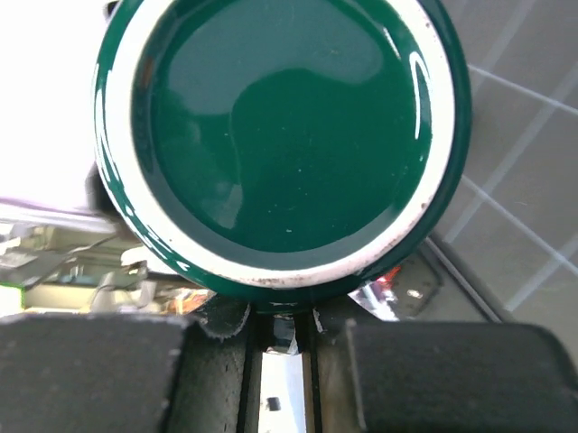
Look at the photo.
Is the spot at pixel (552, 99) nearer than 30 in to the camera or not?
Yep
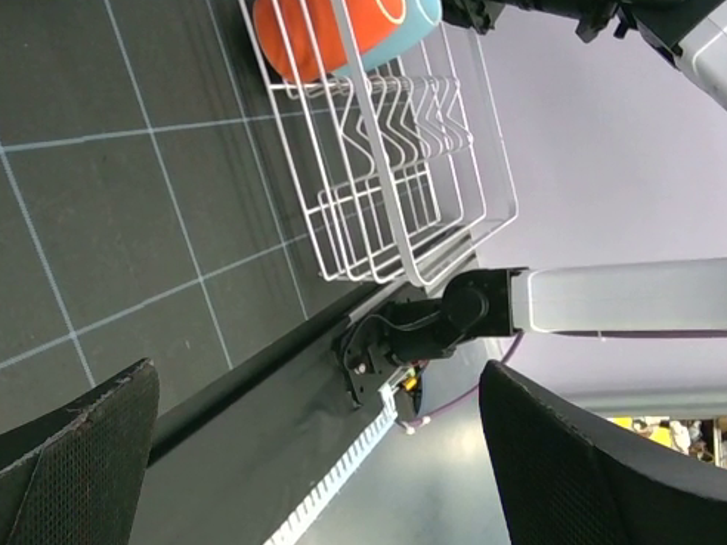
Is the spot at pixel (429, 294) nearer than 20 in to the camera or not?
Nope
